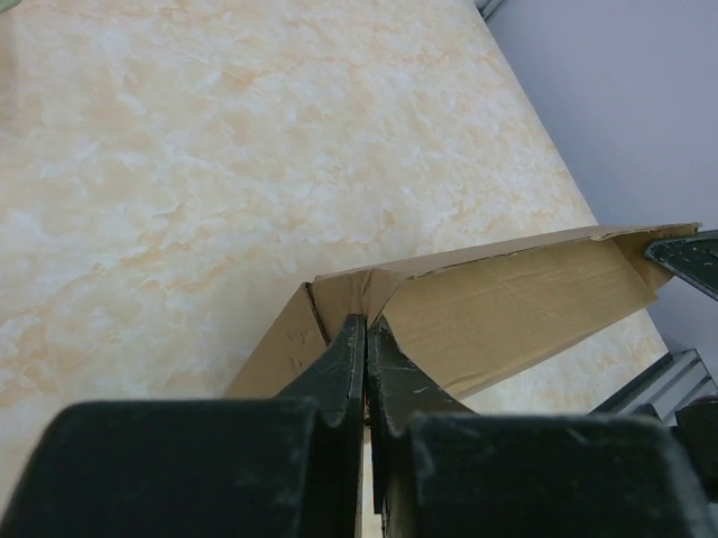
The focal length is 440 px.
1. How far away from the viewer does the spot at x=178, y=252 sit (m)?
0.334 m.
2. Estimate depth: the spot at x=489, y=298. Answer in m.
0.229 m.
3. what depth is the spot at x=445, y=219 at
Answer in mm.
514 mm.
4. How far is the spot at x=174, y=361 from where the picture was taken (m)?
0.302 m.
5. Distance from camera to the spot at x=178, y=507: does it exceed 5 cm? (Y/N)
N.
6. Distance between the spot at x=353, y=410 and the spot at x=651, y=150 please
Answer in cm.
78.8 cm.
